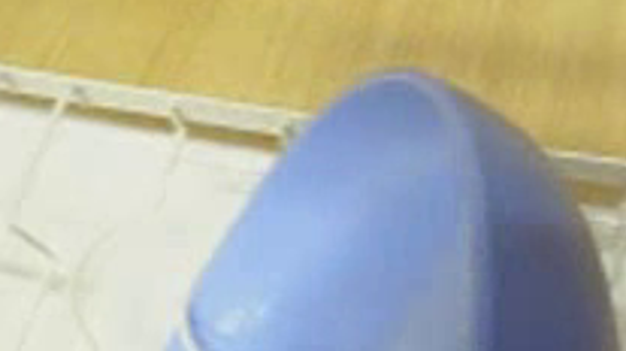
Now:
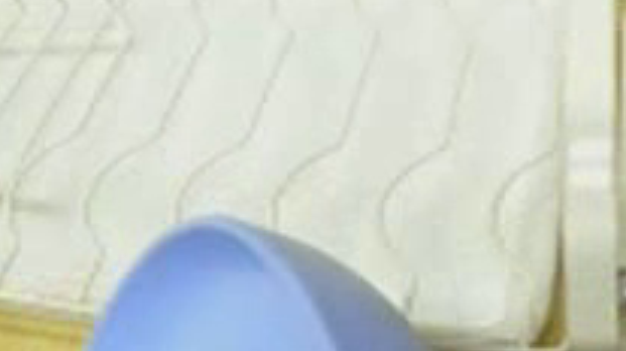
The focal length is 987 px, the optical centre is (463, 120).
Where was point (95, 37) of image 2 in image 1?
[16, 249]
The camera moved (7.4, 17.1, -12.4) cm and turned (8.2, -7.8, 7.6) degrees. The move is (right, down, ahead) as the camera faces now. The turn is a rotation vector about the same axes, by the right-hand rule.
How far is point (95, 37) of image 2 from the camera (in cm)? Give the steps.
In image 1: (16, 249)
Lens distortion: too large to triangulate
Depth by eye ≈ 43.6 cm
